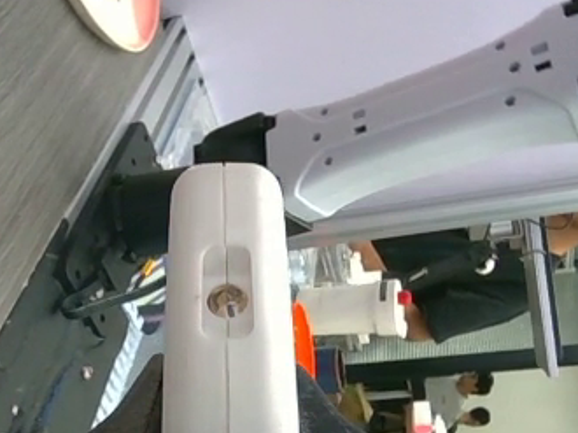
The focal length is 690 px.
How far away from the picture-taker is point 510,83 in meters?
0.371

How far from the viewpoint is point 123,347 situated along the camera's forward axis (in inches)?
19.71

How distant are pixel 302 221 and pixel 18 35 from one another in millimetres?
216

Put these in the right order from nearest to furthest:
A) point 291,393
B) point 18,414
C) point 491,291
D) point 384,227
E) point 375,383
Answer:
point 291,393, point 18,414, point 384,227, point 491,291, point 375,383

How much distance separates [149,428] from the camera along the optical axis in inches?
4.01

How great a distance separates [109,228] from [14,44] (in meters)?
0.138

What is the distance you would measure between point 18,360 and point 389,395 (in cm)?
417.7

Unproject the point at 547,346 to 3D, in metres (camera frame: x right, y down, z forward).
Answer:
(0.393, 0.199, 1.055)

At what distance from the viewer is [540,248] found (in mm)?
1051

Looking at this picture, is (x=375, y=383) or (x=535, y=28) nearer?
(x=535, y=28)

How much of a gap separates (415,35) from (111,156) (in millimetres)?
372

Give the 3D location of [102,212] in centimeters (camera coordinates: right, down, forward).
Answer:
(-13.4, -0.2, 48.7)

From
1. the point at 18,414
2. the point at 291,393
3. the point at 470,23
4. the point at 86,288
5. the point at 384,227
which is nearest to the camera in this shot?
the point at 291,393

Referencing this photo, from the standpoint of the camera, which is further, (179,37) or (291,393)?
(179,37)

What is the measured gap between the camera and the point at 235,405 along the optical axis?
89 mm

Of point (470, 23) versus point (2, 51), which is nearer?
point (2, 51)

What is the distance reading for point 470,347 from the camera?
4.179m

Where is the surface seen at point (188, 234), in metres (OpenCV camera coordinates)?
(-0.015, 0.003, 0.103)

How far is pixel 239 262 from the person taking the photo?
0.100 metres

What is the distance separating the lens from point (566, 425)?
412.6 centimetres

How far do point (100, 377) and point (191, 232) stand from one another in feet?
1.273

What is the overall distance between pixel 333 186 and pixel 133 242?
0.161 meters

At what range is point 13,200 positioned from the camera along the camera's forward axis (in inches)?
15.75
